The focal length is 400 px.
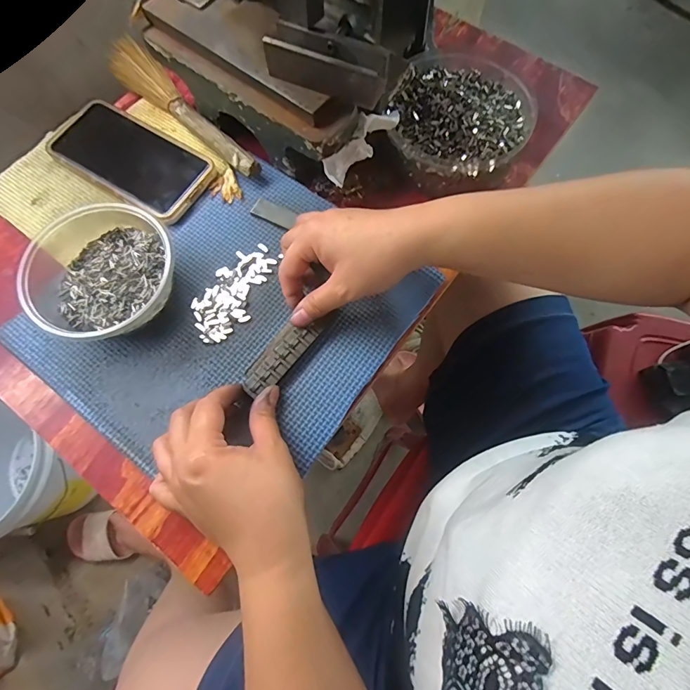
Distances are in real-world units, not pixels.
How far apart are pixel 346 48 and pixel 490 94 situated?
16.2 cm

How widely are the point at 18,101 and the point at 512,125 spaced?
595mm

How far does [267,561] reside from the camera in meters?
0.24

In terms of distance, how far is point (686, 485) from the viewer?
0.559 ft

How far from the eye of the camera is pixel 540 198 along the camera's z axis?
259mm

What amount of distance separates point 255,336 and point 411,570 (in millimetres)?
240

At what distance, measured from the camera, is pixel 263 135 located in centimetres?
35.9

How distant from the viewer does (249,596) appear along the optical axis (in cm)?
23.7

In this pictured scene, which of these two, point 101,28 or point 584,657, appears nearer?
point 584,657

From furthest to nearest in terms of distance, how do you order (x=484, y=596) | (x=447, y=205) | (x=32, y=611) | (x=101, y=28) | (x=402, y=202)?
(x=32, y=611), (x=101, y=28), (x=402, y=202), (x=447, y=205), (x=484, y=596)

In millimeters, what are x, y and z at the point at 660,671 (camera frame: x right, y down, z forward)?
(117, 121, 149)

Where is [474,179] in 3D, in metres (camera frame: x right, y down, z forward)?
(0.116, -0.148, 0.360)

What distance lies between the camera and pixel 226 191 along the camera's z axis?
37.9 centimetres

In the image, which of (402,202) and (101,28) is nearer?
(402,202)

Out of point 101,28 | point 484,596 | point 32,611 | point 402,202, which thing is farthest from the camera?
point 32,611

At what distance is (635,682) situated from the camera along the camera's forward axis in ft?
0.49

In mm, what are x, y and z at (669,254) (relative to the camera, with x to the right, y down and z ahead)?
(217, -61, 269)

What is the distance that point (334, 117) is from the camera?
326mm

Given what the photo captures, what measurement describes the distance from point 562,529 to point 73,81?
705 mm

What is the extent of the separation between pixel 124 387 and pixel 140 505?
9.3cm

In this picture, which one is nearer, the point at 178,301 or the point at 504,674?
the point at 504,674

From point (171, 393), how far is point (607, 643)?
30.4cm

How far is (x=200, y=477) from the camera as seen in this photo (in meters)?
0.24
